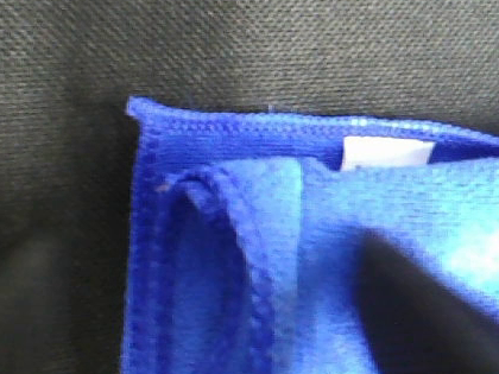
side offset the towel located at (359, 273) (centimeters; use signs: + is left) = -3.2
